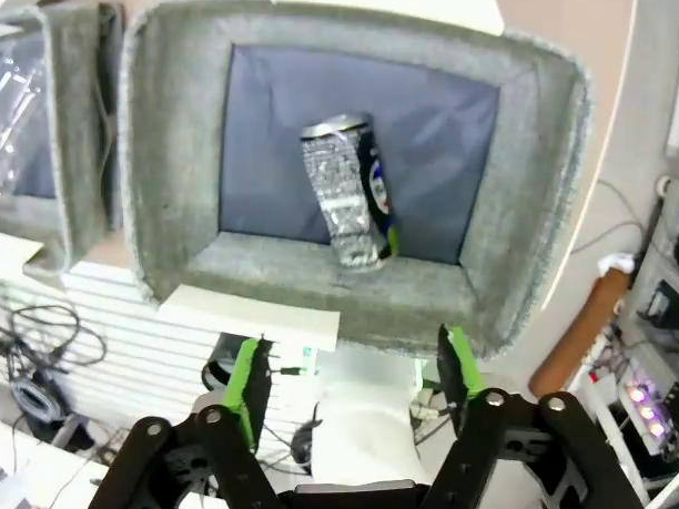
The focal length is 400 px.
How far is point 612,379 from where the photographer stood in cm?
140.6

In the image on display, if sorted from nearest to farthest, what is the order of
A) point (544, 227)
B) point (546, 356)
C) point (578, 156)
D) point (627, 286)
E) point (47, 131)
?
point (578, 156) < point (544, 227) < point (47, 131) < point (627, 286) < point (546, 356)

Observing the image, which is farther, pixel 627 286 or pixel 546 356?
pixel 546 356

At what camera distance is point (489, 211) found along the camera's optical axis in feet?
1.038

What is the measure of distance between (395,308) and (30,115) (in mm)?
390

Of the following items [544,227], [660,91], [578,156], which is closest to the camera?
[578,156]

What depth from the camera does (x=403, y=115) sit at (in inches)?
11.77

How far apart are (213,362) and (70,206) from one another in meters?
0.310

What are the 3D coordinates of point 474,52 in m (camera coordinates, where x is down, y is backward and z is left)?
(-0.147, -0.260, -0.098)

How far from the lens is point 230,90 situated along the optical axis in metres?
0.294

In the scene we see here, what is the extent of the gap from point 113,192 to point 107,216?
23mm

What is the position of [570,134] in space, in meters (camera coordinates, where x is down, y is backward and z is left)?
(-0.075, -0.218, -0.145)

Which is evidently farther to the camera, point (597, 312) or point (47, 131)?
point (597, 312)

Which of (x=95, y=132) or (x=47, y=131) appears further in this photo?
(x=47, y=131)

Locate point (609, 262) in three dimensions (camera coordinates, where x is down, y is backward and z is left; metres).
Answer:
(0.028, -1.333, -1.051)

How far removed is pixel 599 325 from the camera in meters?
1.396

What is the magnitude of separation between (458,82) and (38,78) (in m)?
0.370

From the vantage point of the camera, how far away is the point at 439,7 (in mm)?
185

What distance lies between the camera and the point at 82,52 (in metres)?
0.231

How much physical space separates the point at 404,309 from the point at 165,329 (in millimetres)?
420

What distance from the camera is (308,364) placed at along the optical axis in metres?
0.511

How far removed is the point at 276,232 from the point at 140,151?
141 millimetres

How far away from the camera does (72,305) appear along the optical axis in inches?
22.77
